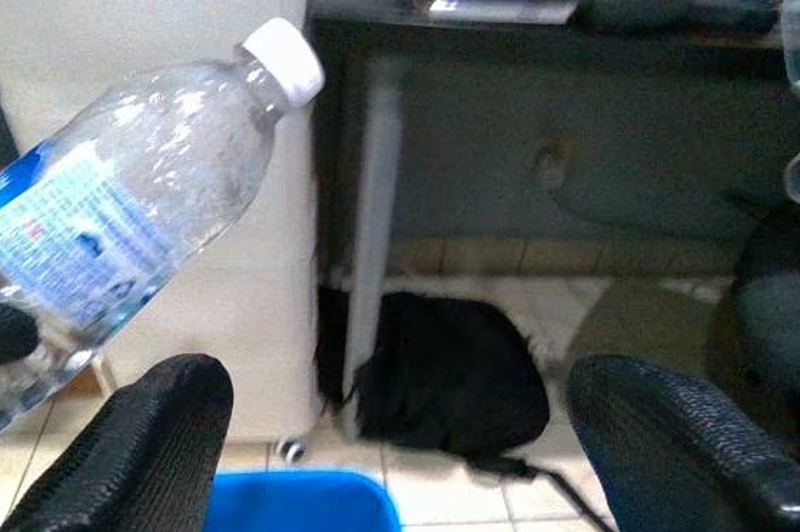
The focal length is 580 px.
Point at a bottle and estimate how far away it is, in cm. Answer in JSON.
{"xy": [122, 185], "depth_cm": 16.7}
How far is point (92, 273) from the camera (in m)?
0.164
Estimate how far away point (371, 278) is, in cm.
76.7
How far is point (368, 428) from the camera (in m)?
0.932
